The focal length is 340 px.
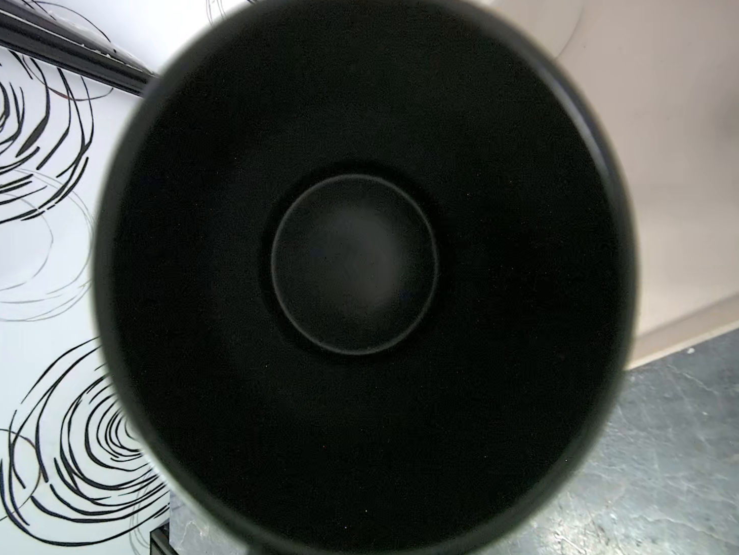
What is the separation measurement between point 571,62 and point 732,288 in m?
0.140

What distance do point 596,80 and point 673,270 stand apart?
4.22 inches

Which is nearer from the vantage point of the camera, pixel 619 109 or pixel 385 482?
pixel 385 482

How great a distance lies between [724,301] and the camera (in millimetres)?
163

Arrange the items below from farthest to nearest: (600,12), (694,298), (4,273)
(4,273) > (600,12) > (694,298)

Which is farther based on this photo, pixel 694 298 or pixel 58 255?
pixel 58 255

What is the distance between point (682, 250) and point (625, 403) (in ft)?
0.263

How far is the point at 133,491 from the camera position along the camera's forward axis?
0.574 metres

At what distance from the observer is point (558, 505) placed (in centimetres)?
20.7

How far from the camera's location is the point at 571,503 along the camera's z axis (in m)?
0.202

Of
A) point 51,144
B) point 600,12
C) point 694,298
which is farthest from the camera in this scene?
point 51,144

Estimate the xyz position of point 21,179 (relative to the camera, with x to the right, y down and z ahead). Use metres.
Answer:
(-0.499, -0.132, 0.476)

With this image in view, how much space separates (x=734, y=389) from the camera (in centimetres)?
16.3

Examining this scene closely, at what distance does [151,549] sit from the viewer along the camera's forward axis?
58.9cm

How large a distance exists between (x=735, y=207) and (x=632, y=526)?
0.525 feet

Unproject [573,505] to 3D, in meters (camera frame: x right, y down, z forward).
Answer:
(0.120, 0.125, 0.202)

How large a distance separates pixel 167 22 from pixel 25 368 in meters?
0.508

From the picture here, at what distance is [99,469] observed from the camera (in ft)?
1.769

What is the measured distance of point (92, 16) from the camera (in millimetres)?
480

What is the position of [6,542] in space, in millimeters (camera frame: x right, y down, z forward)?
(-497, 338, 456)

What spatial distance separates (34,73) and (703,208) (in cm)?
77.1

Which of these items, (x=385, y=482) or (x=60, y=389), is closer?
(x=385, y=482)

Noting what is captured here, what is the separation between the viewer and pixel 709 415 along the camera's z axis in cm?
16.7
